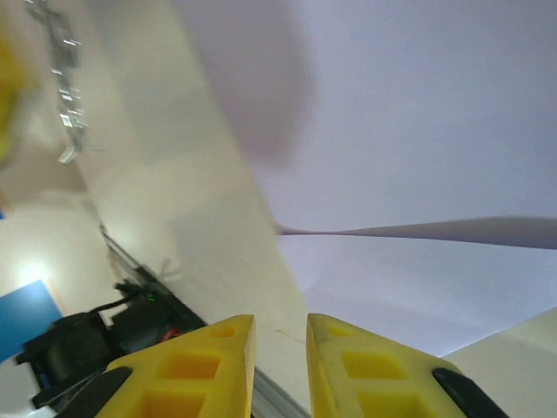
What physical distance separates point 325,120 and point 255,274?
11.6 cm

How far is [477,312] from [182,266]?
268 mm

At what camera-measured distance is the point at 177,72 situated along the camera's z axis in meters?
0.17

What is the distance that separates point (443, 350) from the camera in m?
0.11

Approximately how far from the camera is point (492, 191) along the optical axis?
79 mm

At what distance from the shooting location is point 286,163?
13.4cm

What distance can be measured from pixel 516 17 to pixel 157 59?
169 mm

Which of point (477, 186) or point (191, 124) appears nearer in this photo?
point (477, 186)

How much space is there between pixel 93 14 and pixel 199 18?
0.14 metres

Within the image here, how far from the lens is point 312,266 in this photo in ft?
0.49

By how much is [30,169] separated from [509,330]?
0.68 m

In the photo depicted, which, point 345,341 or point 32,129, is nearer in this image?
point 345,341

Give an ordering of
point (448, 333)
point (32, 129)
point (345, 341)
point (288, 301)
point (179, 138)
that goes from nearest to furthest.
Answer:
point (345, 341) → point (448, 333) → point (288, 301) → point (179, 138) → point (32, 129)

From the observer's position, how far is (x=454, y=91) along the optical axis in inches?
3.00

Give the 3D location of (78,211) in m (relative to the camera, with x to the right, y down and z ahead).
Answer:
(-0.367, 0.004, 0.629)

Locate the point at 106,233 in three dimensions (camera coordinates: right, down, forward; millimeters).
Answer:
(-320, 47, 639)

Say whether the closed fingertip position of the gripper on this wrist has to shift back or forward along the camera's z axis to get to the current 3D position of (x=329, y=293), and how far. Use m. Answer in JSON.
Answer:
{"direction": "forward", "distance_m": 0.054}

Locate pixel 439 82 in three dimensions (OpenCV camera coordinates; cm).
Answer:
(3.7, -2.9, 7.8)

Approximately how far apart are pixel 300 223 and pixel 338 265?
0.02 meters

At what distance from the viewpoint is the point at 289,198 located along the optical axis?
0.466ft

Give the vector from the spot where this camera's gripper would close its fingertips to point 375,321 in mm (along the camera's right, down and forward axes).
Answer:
(37, 10, 38)

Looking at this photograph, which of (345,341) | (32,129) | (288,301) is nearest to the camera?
(345,341)

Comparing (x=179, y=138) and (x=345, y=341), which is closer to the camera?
(x=345, y=341)

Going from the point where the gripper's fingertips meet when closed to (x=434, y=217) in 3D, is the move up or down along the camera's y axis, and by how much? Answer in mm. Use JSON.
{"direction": "up", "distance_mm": 31}

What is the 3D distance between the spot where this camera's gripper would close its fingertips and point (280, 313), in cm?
10.5

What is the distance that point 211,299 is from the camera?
0.949ft

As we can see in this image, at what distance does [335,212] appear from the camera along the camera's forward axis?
0.12m
